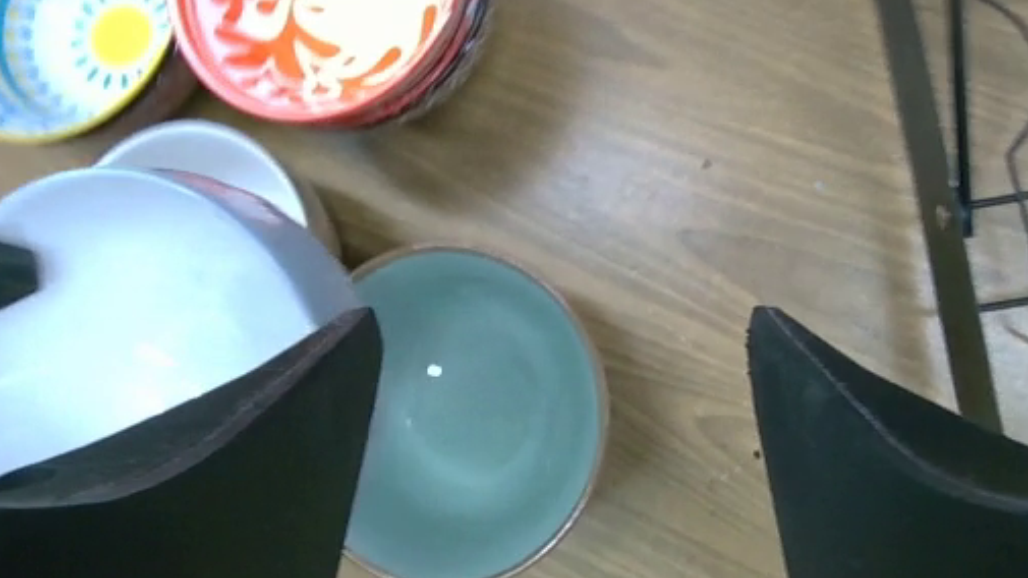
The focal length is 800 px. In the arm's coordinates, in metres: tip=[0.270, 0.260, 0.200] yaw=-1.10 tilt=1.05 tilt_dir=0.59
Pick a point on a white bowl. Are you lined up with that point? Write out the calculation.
White bowl: pixel (178, 281)
Going straight down, the gripper lands at: (672, 344)
Error right in the image: about -0.128 m
Error up in the image: about 0.018 m
Image right, in the arm's axes = (cos(yaw), sin(yaw)) = (cos(-1.10), sin(-1.10)) = (0.454, -0.891)
Image up, in the arm's axes = (-sin(yaw), cos(yaw)) = (0.891, 0.454)
Move = error right * image right + error up * image up = -0.128 * (0.454, -0.891) + 0.018 * (0.891, 0.454) = (-0.042, 0.122) m
Goal = tip + move = (0.270, 0.260) + (-0.042, 0.122) = (0.228, 0.382) m
Distance to move = sqrt((-0.042)^2 + 0.122^2) = 0.129 m
Lined up (within 0.02 m)? 0.129 >= 0.02, so no
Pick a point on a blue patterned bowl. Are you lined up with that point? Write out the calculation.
Blue patterned bowl: pixel (51, 11)
Going straight down, the gripper lands at: (672, 344)
Error right in the image: about -0.282 m
Error up in the image: about 0.158 m
Image right, in the arm's axes = (cos(yaw), sin(yaw)) = (cos(-1.10), sin(-1.10)) = (0.454, -0.891)
Image up, in the arm's axes = (-sin(yaw), cos(yaw)) = (0.891, 0.454)
Move = error right * image right + error up * image up = -0.282 * (0.454, -0.891) + 0.158 * (0.891, 0.454) = (0.013, 0.323) m
Goal = tip + move = (0.270, 0.260) + (0.013, 0.323) = (0.283, 0.583) m
Distance to move = sqrt(0.013^2 + 0.323^2) = 0.323 m
Lined up (within 0.02 m)? 0.323 >= 0.02, so no
